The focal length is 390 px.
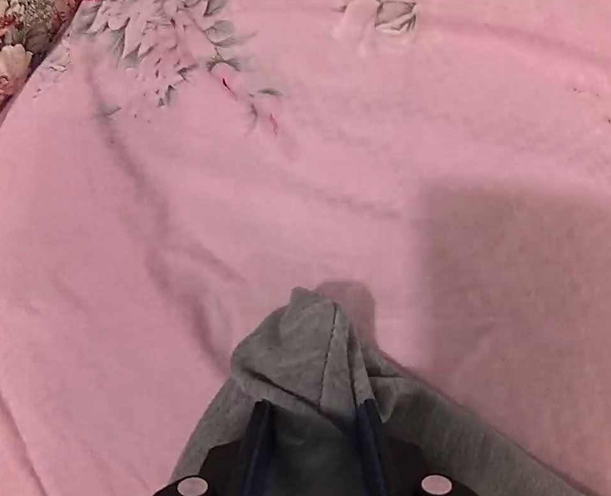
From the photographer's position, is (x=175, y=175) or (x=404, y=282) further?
(x=175, y=175)

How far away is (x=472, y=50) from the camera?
0.174 metres

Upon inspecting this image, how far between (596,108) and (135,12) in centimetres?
33.0

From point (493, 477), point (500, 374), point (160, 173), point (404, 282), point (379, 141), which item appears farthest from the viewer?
point (160, 173)

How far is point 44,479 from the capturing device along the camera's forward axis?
0.500 ft

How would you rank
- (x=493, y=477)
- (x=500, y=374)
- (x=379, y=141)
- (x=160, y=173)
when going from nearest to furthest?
(x=493, y=477) → (x=500, y=374) → (x=379, y=141) → (x=160, y=173)

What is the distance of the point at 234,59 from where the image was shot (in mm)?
210

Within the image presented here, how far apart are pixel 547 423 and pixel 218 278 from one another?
5.82 inches

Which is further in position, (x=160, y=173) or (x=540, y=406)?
(x=160, y=173)

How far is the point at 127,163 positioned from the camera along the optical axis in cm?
20.8

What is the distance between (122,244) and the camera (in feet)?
0.622

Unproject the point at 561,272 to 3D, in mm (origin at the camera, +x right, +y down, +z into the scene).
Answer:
(103, 6, 135)

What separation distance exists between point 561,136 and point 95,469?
0.276m

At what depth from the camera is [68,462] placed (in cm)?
15.4

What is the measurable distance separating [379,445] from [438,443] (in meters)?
0.041

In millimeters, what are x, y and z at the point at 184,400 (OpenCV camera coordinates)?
(-52, 63, 152)

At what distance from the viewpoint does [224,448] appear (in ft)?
0.293

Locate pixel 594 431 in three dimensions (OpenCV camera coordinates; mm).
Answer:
(113, 66, 109)

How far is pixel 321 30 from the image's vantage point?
20.1cm

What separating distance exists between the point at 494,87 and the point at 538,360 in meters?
0.129

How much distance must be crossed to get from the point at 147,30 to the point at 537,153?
10.69 inches

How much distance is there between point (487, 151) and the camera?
158 millimetres
